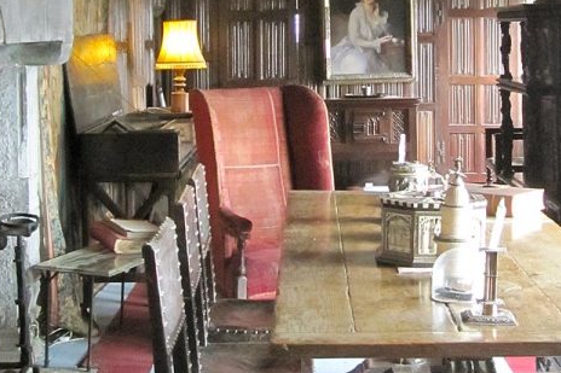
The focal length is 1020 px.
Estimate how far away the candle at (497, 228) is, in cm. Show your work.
Edges: (502, 198), (492, 251)
Real span: about 18.3 cm
Span in pixels = sqrt((502 - 492)^2 + (251 - 198)^2) = 54 px
Depth = focal length * real span / span in pixels = 1020 * 18.3 / 54 = 345.7 cm
